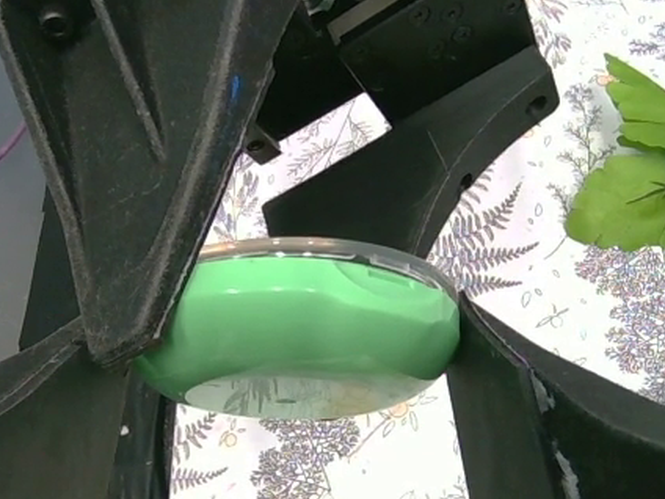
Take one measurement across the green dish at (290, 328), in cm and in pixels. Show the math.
Physical size ~ 5.5 cm
Opposite edges: (170, 328), (458, 328)
Size in pixels = 458 - 170 = 288 px
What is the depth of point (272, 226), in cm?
20.3
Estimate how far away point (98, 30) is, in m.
0.130
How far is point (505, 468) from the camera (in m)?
0.105
